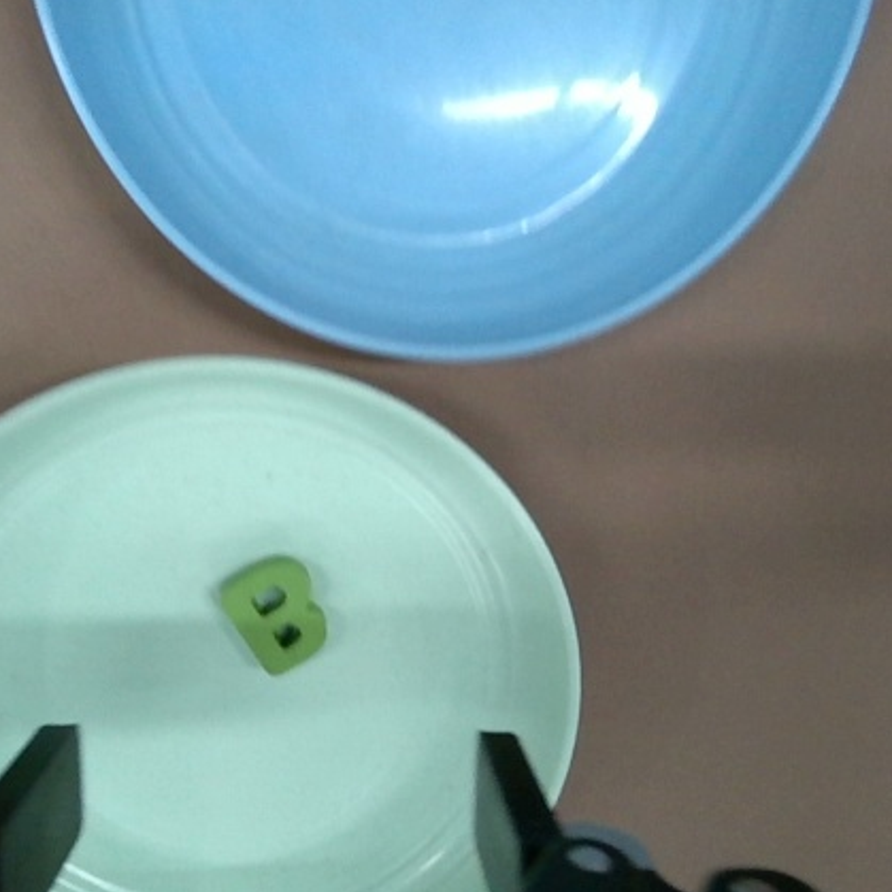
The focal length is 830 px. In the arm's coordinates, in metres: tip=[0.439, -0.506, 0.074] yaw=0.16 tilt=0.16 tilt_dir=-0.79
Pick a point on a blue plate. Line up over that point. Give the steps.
Blue plate: at (477, 158)
Spot straight below the gripper: (270, 643)
Error right in the picture: about 0.058 m
Error up in the picture: about 0.127 m
Picture right, in the arm's axes = (cos(yaw), sin(yaw)) = (cos(0.16), sin(0.16)) = (0.987, 0.159)
Picture up, in the arm's axes = (-sin(yaw), cos(yaw)) = (-0.159, 0.987)
Move = error right * picture right + error up * picture up = 0.058 * (0.987, 0.159) + 0.127 * (-0.159, 0.987) = (0.037, 0.135) m
New position = tip + move = (0.439, -0.506) + (0.037, 0.135) = (0.476, -0.371) m
Length of the move = sqrt(0.037^2 + 0.135^2) = 0.140 m
Lined up before the move (within 0.02 m)? 0.140 >= 0.02, so no
